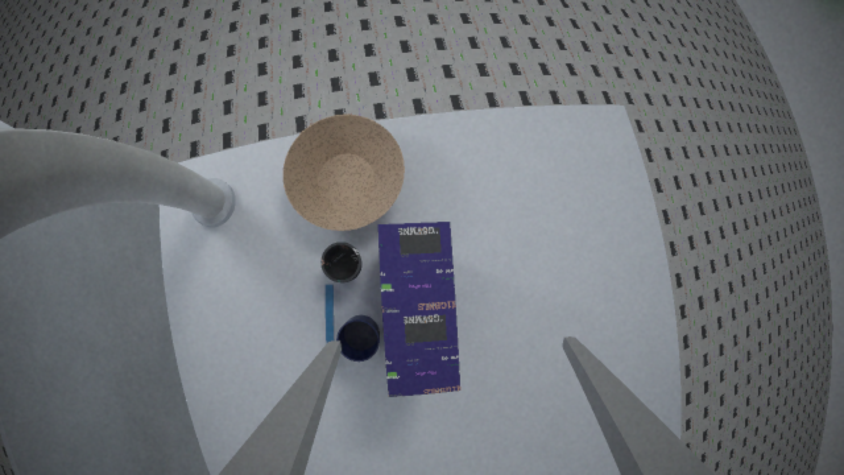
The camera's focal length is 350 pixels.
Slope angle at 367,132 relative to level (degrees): 53°
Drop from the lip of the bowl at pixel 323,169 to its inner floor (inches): 2.4 inches
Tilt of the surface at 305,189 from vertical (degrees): 39°
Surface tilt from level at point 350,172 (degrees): 0°
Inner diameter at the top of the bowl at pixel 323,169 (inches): 7.8 inches
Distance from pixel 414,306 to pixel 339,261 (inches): 10.3 inches
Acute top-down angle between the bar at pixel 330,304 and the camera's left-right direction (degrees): 89°
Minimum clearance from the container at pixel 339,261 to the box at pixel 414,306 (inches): 1.1 inches
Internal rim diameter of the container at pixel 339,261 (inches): 2.1 inches
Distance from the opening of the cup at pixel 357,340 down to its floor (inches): 3.4 inches
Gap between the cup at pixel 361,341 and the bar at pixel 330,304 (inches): 0.6 inches
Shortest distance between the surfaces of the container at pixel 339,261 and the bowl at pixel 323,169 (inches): 0.7 inches
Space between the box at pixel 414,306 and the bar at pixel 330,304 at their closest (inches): 3.2 inches
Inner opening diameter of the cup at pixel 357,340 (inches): 2.3 inches
